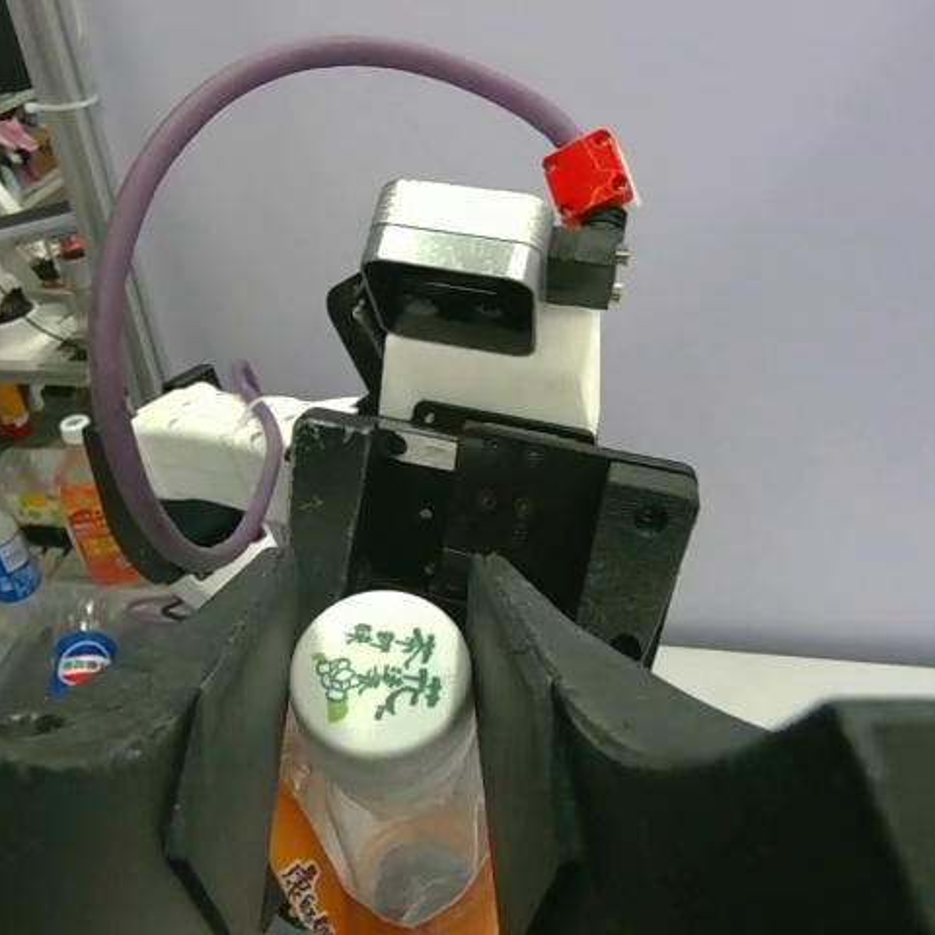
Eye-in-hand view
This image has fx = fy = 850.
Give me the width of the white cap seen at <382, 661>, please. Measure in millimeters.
27 mm
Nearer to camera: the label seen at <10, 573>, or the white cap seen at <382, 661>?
the white cap
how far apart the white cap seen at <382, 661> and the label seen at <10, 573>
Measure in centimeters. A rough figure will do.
83 cm
